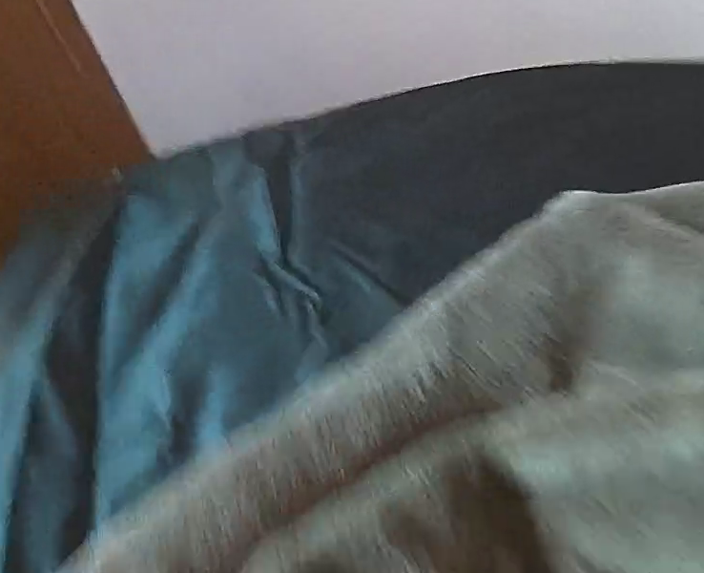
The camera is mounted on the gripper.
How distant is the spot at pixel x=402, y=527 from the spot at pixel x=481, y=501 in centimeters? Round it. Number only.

2

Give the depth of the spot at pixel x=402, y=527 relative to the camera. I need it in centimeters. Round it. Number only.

13

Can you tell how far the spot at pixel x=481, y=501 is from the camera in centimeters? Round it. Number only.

13

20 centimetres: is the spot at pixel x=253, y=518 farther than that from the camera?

No.

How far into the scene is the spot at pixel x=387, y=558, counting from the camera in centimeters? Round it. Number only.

12

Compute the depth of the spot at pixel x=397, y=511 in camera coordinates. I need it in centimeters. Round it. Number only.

13

